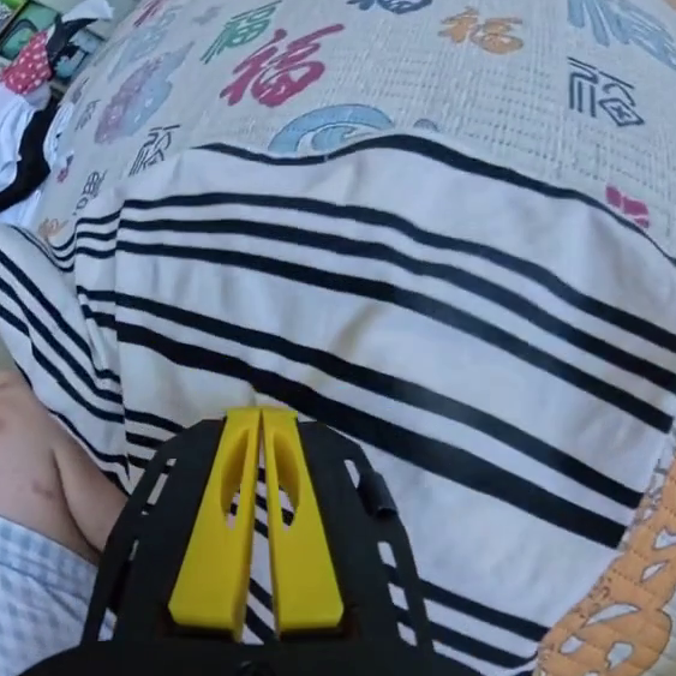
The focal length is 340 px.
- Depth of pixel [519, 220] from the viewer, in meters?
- 0.166 meters.
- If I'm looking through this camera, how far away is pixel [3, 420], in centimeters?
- 21.3 centimeters.
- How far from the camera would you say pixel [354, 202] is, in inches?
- 7.6 inches.
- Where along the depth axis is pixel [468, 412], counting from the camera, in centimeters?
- 15.1 centimeters.
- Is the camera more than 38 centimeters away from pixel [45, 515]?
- No.
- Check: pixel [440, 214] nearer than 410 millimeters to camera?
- Yes.
